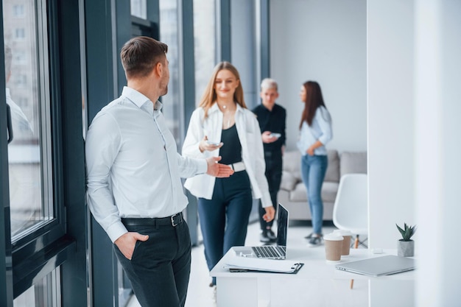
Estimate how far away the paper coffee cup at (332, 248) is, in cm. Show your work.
Endpoints: (333, 232), (333, 261)
Actual size: about 13.9 cm
Apparent size = 261 - 232 = 29 px
Focal length: about 560 px
Depth = focal length * actual size / apparent size = 560 * 13.9 / 29 = 268.4 cm
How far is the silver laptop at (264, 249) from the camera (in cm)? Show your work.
Endpoints: (236, 255), (286, 208)
Actual size: about 33.9 cm
Apparent size = sqrt((286 - 236)^2 + (255 - 208)^2) = 69 px
Depth = focal length * actual size / apparent size = 560 * 33.9 / 69 = 275.1 cm
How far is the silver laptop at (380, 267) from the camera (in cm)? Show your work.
Endpoints: (336, 268), (414, 259)
Actual size: about 35.4 cm
Apparent size = sqrt((414 - 336)^2 + (268 - 259)^2) = 79 px
Depth = focal length * actual size / apparent size = 560 * 35.4 / 79 = 250.9 cm
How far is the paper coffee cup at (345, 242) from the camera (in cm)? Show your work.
Endpoints: (339, 229), (348, 255)
Actual size: about 13.5 cm
Apparent size = sqrt((348 - 339)^2 + (255 - 229)^2) = 28 px
Depth = focal length * actual size / apparent size = 560 * 13.5 / 28 = 270.0 cm
